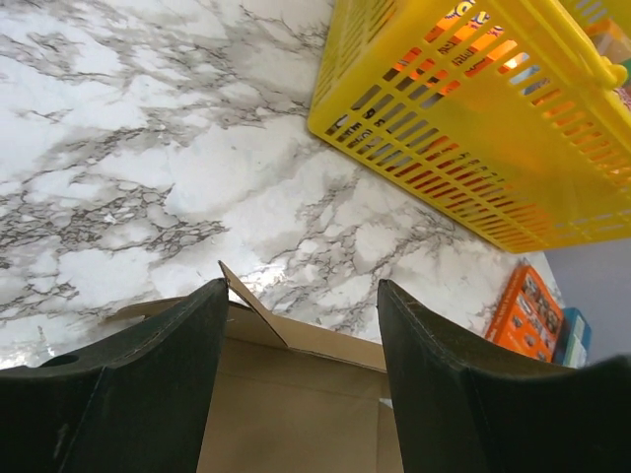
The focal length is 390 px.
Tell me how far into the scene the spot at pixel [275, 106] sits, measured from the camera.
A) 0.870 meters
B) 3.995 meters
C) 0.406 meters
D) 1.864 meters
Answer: C
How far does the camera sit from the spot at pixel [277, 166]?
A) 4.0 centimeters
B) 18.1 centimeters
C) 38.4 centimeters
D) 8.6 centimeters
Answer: C
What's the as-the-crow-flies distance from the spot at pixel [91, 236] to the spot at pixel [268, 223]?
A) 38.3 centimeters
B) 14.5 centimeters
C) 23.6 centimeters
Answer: B
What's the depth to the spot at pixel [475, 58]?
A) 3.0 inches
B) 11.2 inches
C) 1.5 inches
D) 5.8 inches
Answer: B
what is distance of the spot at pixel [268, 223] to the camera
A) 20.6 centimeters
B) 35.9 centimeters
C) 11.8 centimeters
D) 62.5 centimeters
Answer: B
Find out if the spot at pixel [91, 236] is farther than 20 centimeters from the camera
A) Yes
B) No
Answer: A
